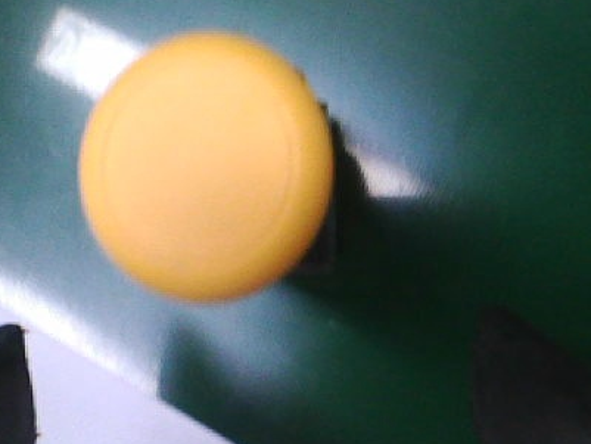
- lens-to-pixel (x=130, y=342) distance (inches): 7.1
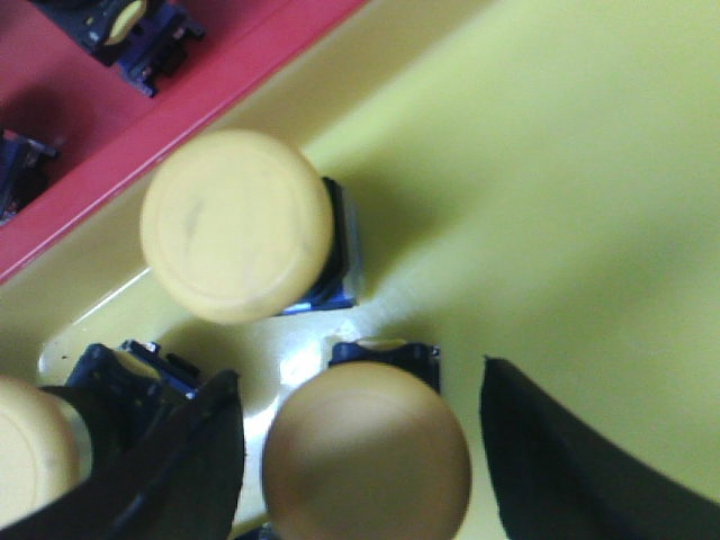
- lens-to-pixel (x=615, y=303) distance (inches): 6.5
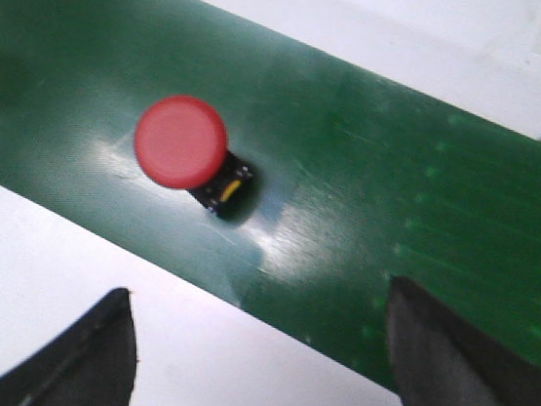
- lens-to-pixel (x=297, y=265) distance (inches): 10.0
